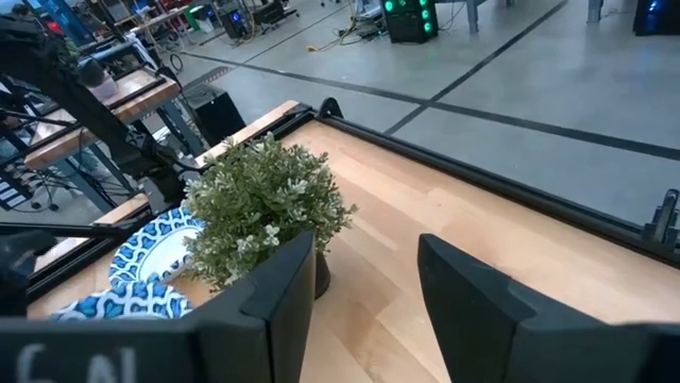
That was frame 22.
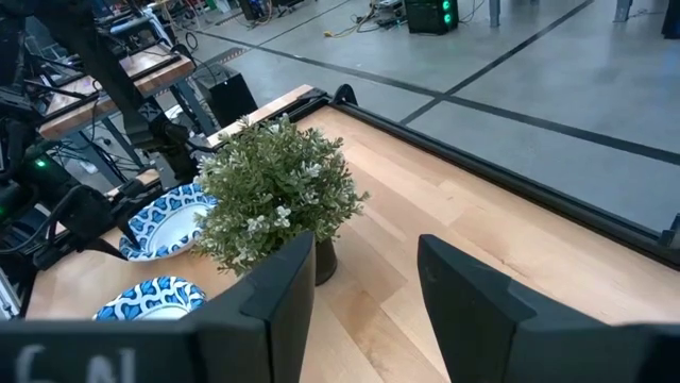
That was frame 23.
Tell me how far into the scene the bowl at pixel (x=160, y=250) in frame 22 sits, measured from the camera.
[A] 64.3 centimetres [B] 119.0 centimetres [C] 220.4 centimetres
[A] 64.3 centimetres
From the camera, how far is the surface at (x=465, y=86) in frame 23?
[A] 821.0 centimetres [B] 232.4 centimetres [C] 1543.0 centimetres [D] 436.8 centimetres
[B] 232.4 centimetres
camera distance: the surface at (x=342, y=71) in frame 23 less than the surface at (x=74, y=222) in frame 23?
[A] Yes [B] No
[B] No
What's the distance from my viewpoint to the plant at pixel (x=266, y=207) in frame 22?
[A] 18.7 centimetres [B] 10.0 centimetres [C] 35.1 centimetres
[C] 35.1 centimetres
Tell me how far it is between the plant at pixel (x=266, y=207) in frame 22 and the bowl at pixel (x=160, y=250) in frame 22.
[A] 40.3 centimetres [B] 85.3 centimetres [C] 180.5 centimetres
[A] 40.3 centimetres
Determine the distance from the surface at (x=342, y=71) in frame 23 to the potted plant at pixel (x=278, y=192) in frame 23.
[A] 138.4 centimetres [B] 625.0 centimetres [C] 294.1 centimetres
[C] 294.1 centimetres
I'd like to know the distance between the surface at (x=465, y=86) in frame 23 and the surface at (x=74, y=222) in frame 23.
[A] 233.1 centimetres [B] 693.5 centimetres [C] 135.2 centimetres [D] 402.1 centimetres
[A] 233.1 centimetres
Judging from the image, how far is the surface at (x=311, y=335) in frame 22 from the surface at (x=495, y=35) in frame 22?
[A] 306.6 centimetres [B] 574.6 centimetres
[A] 306.6 centimetres
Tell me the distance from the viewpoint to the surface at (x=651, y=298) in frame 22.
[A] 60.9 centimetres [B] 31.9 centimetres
[B] 31.9 centimetres
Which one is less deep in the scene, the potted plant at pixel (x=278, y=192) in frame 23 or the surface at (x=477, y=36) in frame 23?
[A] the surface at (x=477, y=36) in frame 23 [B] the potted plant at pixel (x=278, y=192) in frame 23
[B] the potted plant at pixel (x=278, y=192) in frame 23
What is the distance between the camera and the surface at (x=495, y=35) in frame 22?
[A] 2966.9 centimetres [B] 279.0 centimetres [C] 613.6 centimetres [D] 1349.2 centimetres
[B] 279.0 centimetres
